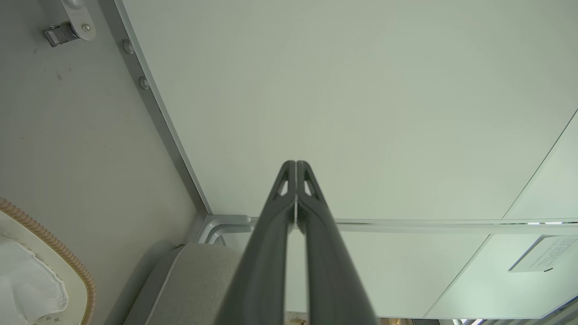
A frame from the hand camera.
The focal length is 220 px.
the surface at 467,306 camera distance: 1.179 meters
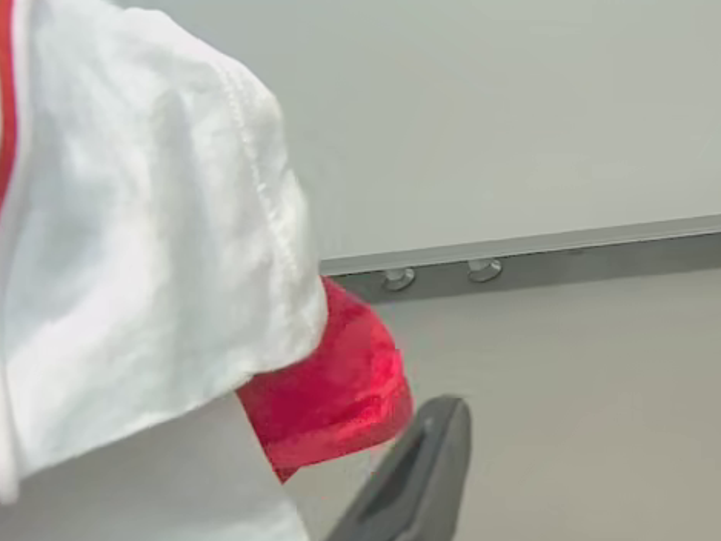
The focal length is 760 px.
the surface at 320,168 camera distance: 0.762 meters
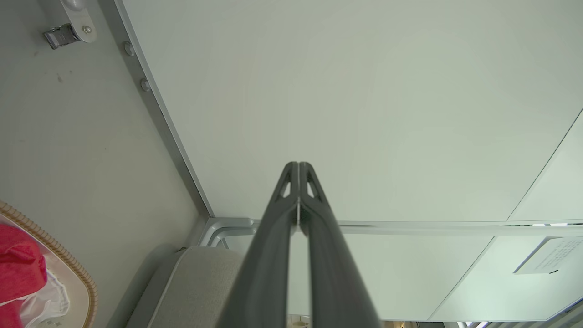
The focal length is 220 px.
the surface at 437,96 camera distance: 0.530 meters
